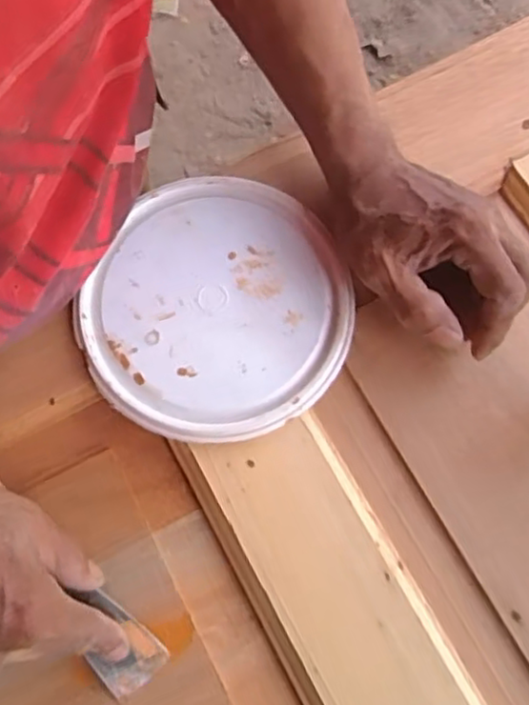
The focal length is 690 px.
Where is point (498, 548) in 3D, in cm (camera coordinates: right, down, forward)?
(13.7, 11.5, 42.3)

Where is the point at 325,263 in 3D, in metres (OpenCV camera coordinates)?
(0.040, -0.059, 0.453)

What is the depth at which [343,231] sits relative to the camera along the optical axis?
434 millimetres

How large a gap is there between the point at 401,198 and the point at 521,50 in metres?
0.202

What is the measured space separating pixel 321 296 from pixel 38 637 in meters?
0.255

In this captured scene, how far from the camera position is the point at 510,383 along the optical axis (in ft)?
1.485

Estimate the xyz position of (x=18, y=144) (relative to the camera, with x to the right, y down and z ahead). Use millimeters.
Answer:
(-104, -88, 280)

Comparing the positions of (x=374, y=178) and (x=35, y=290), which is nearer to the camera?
(x=35, y=290)

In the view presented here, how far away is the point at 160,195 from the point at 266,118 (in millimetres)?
983

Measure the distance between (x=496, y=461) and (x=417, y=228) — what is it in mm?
152

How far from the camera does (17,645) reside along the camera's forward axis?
0.306 m

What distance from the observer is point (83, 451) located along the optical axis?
1.425 feet

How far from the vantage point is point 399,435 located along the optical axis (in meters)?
0.438

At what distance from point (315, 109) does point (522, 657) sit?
34.0 cm

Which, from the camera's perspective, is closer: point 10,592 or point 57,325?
point 10,592

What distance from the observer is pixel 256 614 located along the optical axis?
414 millimetres

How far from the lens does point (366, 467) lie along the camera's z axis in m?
0.440

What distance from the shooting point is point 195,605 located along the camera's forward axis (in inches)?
16.15

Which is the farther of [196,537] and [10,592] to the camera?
[196,537]

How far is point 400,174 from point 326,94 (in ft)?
0.218

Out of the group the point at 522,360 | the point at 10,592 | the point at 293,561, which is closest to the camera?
the point at 10,592

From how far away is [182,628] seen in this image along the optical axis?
40.7 centimetres

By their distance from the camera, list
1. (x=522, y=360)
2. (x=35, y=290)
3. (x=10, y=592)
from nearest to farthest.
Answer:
(x=10, y=592) → (x=35, y=290) → (x=522, y=360)
